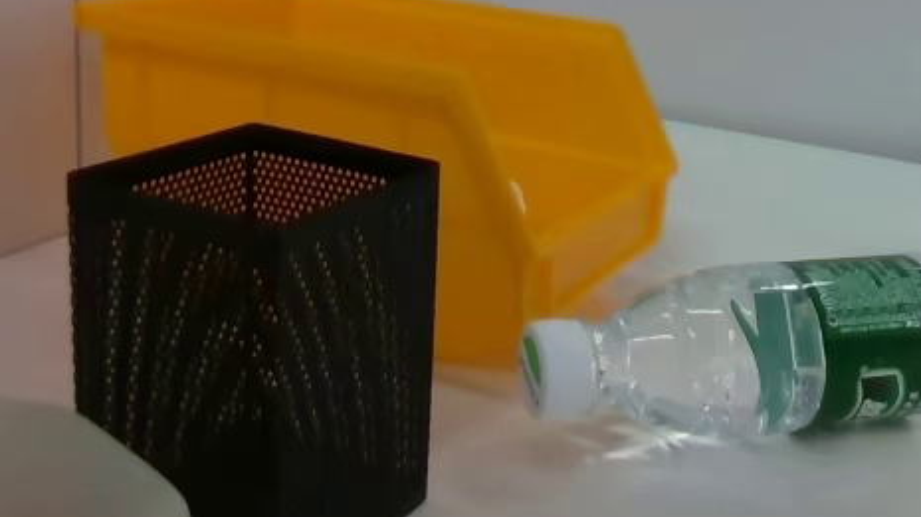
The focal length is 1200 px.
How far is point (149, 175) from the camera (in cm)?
34.7
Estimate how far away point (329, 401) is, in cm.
32.5
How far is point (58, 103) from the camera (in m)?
0.567
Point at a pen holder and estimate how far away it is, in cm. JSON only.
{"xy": [258, 361], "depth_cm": 30.5}
